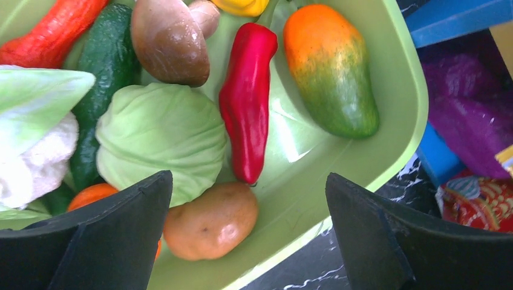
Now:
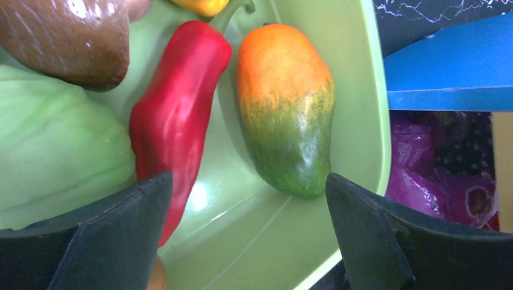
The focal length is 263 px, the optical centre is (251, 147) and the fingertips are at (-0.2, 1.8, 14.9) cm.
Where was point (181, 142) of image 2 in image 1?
[251, 108]
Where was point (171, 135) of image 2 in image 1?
[244, 104]
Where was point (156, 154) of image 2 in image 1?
[237, 118]
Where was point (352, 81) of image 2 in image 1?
[376, 32]
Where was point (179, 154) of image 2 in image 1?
[252, 117]
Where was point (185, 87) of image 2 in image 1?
[247, 71]
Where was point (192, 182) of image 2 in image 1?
[266, 136]
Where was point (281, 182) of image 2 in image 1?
[333, 127]
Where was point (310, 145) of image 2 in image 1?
[348, 93]
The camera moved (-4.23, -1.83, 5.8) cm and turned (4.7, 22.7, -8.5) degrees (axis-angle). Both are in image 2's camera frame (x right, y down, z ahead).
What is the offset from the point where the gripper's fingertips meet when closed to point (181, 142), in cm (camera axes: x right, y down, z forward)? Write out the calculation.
In image 1: (251, 108)
Lens distortion: small
Without the rotation = (251, 108) rotated by (-4.7, -22.7, 8.5) degrees = (147, 120)
Shift in x = 147 − 181 = -34 px
Pixels from centre = 147 − 251 = -104 px
Depth = (focal length × move right − pixels from centre × move ahead) / shift = (263 × (-4.23) − (-104) × 5.8) / (-34) = (-1112.49 − (-603.2)) / (-34) = -509.29 / (-34) = 15.0 cm
Right of the camera = (x − centre x) × depth / focal length = (181 − 251) × 15.0 / 263 = -4.0 cm
Down from the camera = (y − centre y) × depth / focal length = (142 − 147) × 15.0 / 263 = -0.3 cm
Offset = (right, down, depth) − fingertips = (-4.0, -0.3, 15.0) − (-0.2, 1.8, 14.9) = (-3.8, -2.1, 0.1) cm
If I closed now, would that point be between the fingertips? no
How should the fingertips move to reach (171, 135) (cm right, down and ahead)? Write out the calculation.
In image 1: (244, 104)
Lens distortion: small
Without the rotation = (244, 104) rotated by (-4.7, -22.7, 8.5) degrees = (139, 114)
Shift in x = 139 − 171 = -32 px
Pixels from centre = 139 − 251 = -112 px
Depth = (focal length × move right − pixels from centre × move ahead) / shift = (263 × (-4.23) − (-112) × 5.8) / (-32) = (-1112.49 − (-649.6)) / (-32) = -462.89 / (-32) = 14.5 cm
Right of the camera = (x − centre x) × depth / focal length = (171 − 251) × 14.5 / 263 = -4.4 cm
Down from the camera = (y − centre y) × depth / focal length = (135 − 147) × 14.5 / 263 = -0.7 cm
Offset = (right, down, depth) − fingertips = (-4.4, -0.7, 14.5) − (-0.2, 1.8, 14.9) = (-4.2, -2.5, -0.4) cm
If I closed now, would that point be between the fingertips? no
